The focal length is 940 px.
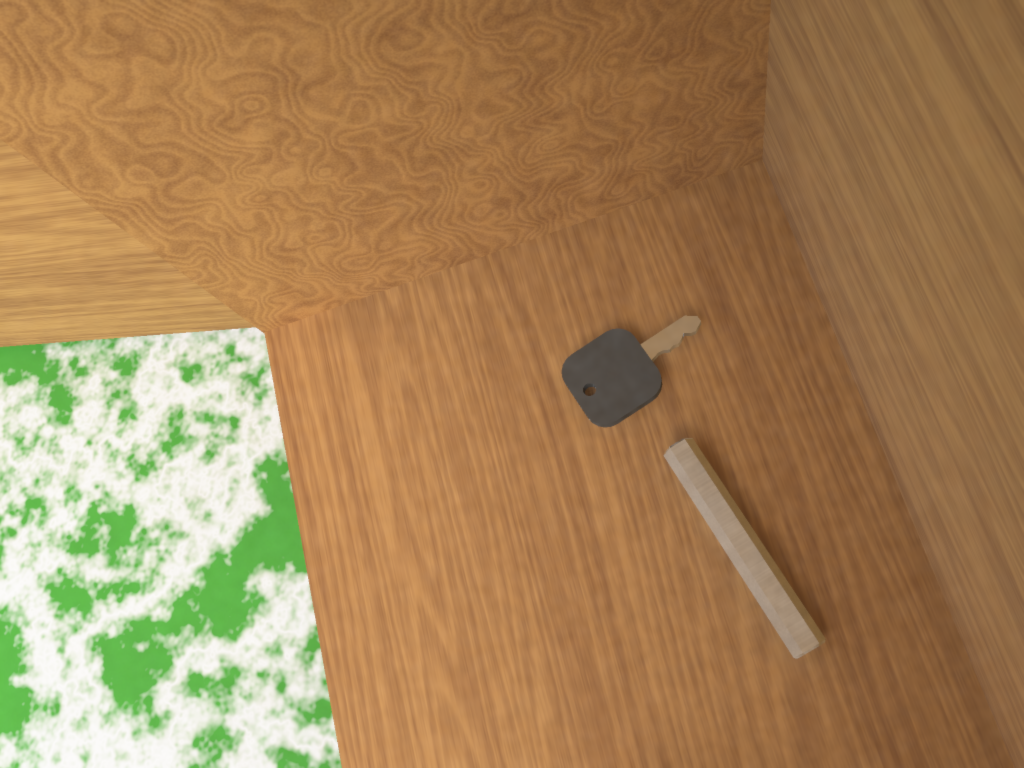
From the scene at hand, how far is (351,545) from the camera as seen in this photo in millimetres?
287

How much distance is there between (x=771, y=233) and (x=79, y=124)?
19.3 centimetres

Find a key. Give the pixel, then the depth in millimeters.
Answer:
(621, 371), 281 millimeters

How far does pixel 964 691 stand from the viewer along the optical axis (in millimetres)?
239

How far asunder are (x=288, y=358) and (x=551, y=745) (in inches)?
5.81

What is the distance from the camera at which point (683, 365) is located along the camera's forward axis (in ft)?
0.92

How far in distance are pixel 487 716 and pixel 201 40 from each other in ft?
0.61

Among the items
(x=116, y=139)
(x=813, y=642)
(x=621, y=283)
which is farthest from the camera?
(x=621, y=283)

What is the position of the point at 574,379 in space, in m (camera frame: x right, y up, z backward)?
(0.019, 0.001, -0.283)

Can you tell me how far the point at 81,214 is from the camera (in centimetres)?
25.2

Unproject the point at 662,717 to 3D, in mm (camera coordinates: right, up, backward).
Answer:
(41, -90, -253)

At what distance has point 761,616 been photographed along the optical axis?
0.26 metres

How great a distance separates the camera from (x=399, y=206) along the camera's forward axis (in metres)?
0.27

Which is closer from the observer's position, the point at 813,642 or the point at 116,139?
the point at 116,139

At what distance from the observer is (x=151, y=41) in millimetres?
189

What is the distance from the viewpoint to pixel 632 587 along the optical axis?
0.869 ft

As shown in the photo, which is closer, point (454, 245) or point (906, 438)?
point (906, 438)

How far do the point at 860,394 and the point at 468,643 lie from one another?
5.22 inches
